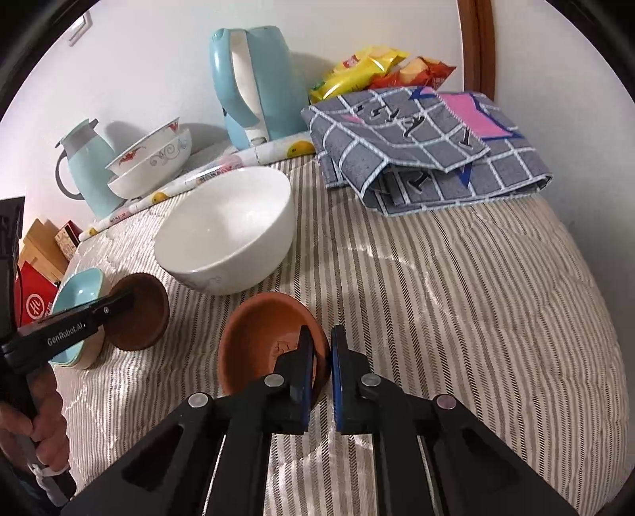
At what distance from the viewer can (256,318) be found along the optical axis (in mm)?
121

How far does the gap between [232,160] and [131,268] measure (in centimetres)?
20.7

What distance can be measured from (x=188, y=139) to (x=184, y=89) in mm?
138

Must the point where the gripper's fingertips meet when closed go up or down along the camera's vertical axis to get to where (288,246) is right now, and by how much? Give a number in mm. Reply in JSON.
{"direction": "up", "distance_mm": 54}

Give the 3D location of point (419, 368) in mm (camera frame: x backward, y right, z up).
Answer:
(-138, 62, -62)

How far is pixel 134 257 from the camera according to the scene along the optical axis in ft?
0.893

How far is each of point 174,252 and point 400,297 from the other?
18.2cm

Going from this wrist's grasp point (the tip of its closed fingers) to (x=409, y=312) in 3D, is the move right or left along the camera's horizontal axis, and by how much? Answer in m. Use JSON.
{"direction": "right", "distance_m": 0.059}

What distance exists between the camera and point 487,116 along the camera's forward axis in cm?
20.9

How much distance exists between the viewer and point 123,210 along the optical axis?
0.339 metres

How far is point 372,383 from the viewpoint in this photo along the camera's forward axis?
7.3 cm

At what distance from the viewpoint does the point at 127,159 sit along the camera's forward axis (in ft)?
0.916

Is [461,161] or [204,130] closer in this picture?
[461,161]

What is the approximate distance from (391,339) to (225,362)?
10.4 centimetres

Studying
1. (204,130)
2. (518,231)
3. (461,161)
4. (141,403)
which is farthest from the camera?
(204,130)

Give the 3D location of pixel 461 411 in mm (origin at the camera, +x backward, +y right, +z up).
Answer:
(-55, 42, -42)

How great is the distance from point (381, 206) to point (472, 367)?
0.157 m

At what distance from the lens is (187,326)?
189 millimetres

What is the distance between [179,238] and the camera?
0.189 meters

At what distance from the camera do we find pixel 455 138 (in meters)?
0.216

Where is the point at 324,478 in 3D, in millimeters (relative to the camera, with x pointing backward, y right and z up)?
(-107, 1, -125)

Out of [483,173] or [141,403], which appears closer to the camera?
[141,403]

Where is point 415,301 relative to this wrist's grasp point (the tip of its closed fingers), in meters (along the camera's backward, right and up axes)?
(-0.036, 0.065, 0.014)

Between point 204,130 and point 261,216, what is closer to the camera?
point 261,216

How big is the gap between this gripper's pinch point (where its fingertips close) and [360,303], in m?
0.052

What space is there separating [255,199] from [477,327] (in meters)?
0.211

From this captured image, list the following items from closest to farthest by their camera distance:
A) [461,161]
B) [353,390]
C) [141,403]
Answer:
[353,390]
[141,403]
[461,161]
